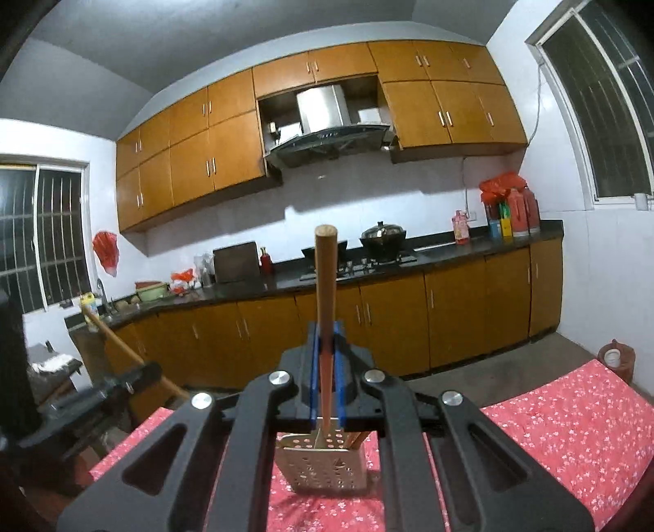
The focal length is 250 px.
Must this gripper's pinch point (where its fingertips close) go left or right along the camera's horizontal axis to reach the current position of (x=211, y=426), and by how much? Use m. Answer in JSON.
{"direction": "left", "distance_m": 0.035}

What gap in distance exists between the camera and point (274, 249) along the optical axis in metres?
2.02

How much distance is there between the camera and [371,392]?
75 mm

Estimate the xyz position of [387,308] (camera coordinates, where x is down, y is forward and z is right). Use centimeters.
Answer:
(24.2, 140.9, 35.4)

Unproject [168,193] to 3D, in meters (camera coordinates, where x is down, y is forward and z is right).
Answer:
(-0.593, 1.679, -1.276)

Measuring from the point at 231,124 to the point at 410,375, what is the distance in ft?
7.06

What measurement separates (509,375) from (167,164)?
2.92 meters

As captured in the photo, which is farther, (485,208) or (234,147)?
(485,208)

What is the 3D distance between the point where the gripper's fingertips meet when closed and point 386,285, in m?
1.31

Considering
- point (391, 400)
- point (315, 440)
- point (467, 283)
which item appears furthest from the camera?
point (467, 283)

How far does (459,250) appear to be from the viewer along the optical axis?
1.46 meters

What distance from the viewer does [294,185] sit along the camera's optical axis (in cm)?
194.4

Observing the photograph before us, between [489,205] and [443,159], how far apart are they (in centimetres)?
53.0

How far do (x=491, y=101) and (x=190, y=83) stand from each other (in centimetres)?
255.1

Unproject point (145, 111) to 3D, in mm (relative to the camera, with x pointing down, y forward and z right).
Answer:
(-1550, 1646, -1797)

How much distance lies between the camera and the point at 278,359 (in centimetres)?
153.1

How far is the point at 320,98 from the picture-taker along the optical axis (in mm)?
1514

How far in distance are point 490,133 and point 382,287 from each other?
1.41m

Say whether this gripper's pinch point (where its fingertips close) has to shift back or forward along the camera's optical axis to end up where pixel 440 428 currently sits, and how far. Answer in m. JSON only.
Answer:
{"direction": "back", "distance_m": 0.069}

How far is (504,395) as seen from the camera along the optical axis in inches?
39.43

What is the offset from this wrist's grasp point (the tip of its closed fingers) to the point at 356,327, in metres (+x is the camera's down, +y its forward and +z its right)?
(0.323, 1.314, 0.179)

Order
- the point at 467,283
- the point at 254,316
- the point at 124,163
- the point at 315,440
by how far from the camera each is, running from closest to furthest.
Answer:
1. the point at 315,440
2. the point at 467,283
3. the point at 254,316
4. the point at 124,163

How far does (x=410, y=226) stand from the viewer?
187.8 cm

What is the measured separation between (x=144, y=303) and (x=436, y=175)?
107.01 inches

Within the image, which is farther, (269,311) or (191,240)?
(191,240)

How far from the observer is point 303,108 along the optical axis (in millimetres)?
1541
